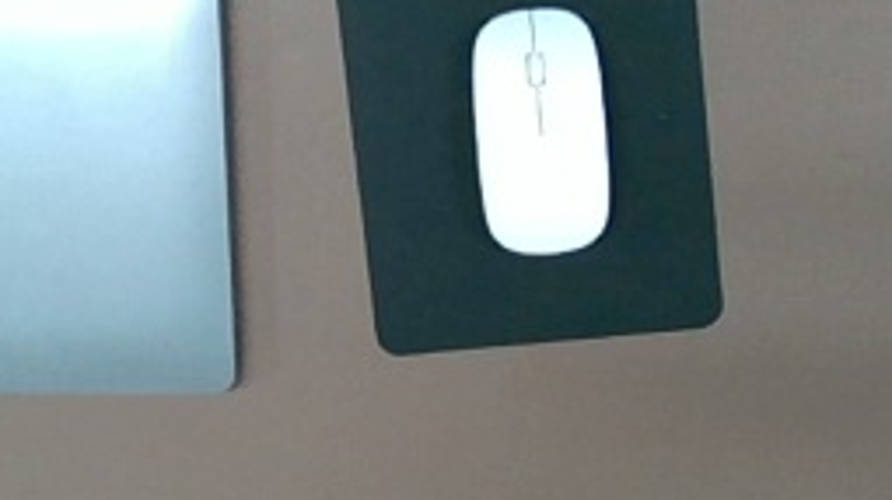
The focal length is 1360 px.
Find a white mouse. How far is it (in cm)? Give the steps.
Location: (540, 117)
Edges: (532, 8), (549, 252)
Size in pixels = √((549 - 532)² + (252 - 8)²) = 245 px
True size ≈ 11.3 cm
Depth = focal length · true size / size in pixels = 1360 · 11.3 / 245 = 62.7 cm
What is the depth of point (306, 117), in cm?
64.4
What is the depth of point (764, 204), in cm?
62.8
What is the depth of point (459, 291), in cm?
64.7
